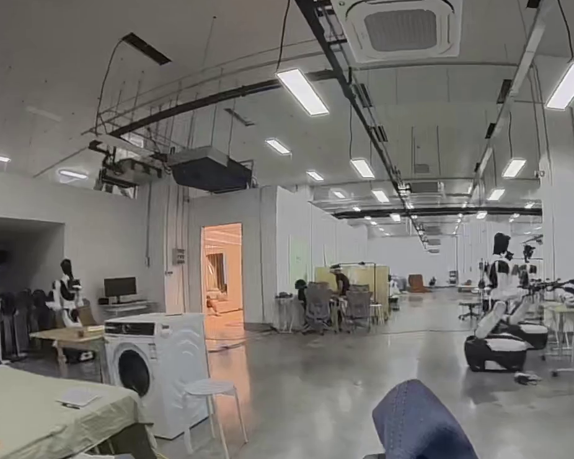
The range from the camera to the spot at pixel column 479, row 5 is 435.5 cm.
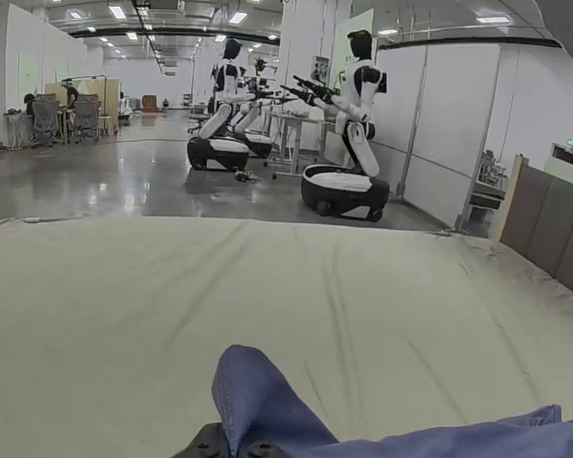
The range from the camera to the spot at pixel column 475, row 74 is 257.0 cm.
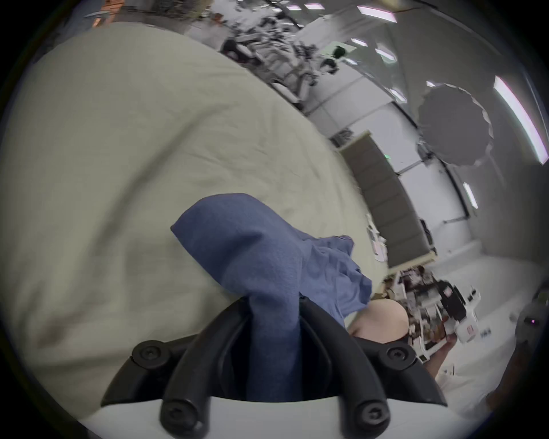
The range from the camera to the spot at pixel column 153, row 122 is 15.5 cm.
